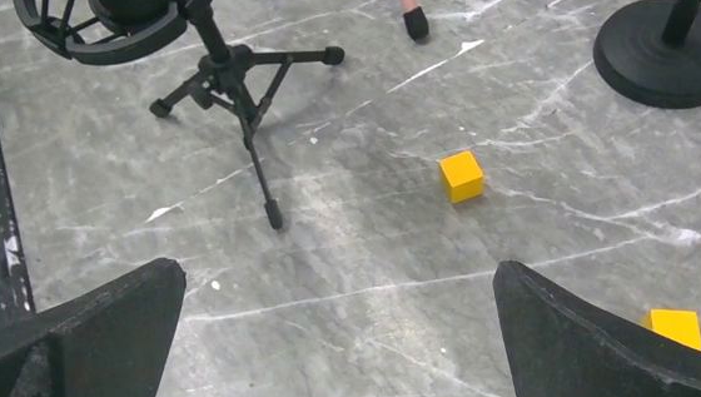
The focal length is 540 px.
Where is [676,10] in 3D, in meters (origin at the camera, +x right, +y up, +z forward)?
(0.244, 0.141, 0.403)

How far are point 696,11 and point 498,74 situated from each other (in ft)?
0.486

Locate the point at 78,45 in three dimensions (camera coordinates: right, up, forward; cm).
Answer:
(-11.6, 6.5, 23.2)

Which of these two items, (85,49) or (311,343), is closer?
(85,49)

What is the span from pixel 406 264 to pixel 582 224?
0.419 feet

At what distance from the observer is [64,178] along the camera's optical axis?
0.483 m

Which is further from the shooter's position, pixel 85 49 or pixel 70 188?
pixel 70 188

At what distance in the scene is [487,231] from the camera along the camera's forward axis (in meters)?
0.390

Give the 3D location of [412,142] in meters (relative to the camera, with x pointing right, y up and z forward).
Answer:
(0.050, 0.045, 0.440)

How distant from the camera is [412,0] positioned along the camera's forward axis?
47.6 centimetres

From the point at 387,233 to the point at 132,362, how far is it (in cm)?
29.4

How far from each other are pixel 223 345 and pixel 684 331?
0.292 m

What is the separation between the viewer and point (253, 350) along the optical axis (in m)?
0.374

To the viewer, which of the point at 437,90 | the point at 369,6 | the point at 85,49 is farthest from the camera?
the point at 369,6

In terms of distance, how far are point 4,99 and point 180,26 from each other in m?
0.427

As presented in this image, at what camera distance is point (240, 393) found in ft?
1.183

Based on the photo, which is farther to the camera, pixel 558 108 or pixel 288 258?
pixel 558 108

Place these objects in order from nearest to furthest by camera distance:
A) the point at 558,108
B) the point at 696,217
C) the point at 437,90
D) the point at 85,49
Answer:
the point at 85,49, the point at 696,217, the point at 558,108, the point at 437,90

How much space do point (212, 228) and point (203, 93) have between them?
0.106 metres

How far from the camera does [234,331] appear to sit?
0.384 meters

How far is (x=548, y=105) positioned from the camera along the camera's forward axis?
0.437 meters

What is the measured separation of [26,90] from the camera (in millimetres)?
551

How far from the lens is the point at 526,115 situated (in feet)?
1.426
